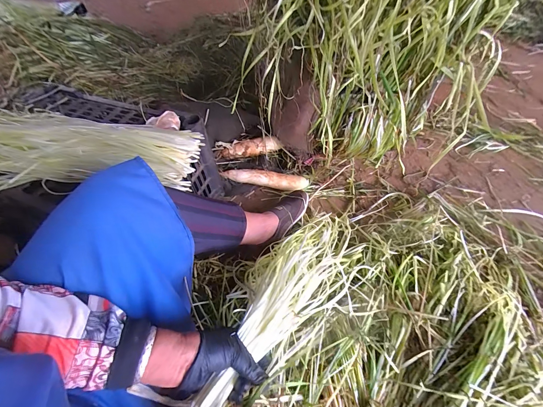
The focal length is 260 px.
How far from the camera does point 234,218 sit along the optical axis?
1.856 ft

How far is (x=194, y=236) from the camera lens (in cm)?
46.1

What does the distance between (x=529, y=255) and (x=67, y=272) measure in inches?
41.30

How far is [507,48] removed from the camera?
62.05 inches

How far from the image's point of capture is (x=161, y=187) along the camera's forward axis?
1.319 ft

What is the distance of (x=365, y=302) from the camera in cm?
58.6

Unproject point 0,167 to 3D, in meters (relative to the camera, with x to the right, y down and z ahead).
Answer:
(-0.546, -0.073, 0.522)

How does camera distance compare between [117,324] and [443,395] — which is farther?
[443,395]

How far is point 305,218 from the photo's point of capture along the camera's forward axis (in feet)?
2.570

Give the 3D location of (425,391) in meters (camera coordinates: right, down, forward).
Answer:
(0.290, 0.354, 0.489)

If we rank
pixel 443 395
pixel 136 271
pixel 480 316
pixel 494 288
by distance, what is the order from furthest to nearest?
pixel 494 288
pixel 480 316
pixel 443 395
pixel 136 271

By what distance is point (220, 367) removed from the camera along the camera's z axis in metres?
0.334

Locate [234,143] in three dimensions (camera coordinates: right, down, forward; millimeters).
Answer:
(-128, -212, 905)

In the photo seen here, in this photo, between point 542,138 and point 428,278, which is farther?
point 542,138

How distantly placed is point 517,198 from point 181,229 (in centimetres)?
105.5

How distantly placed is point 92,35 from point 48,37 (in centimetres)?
14.0

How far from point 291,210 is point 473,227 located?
1.763ft

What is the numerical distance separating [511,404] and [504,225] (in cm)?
50.5

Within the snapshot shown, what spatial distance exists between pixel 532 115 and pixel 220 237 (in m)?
1.480

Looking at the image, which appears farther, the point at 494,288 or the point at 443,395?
the point at 494,288

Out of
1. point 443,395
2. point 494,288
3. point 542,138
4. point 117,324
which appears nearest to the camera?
point 117,324

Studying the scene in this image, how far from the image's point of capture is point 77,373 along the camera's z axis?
27.8 cm

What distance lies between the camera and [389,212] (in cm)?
82.5
